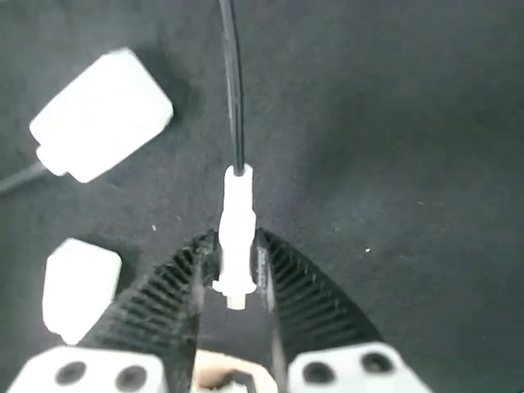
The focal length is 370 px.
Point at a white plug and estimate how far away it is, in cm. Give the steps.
Location: (235, 222)
Edge pixels: (219, 237), (254, 237)
Size in the image = 254 - 219 = 35 px
True size ≈ 1.2 cm
Distance = focal length × true size / size in the image = 370 × 1.2 / 35 = 12.7 cm
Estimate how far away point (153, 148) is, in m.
0.165
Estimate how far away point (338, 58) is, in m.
0.142
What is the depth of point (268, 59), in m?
0.143
